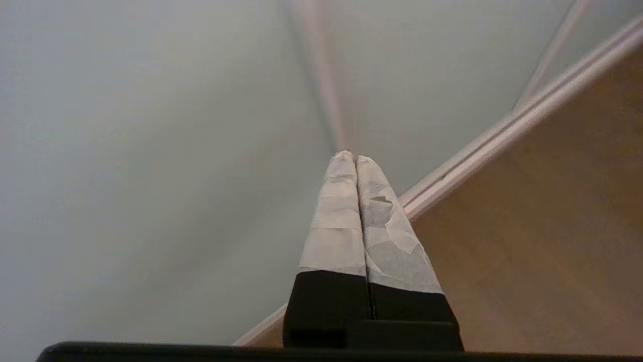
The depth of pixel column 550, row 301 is 71.3 cm.
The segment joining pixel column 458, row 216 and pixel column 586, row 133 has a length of 35.3 cm.
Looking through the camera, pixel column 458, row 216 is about 65.1 cm away.
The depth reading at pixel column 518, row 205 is 71.0 cm.
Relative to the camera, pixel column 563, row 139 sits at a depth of 70.1 cm.
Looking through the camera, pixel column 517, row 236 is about 73.1 cm away.
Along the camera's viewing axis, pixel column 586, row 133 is 69.7 cm out.
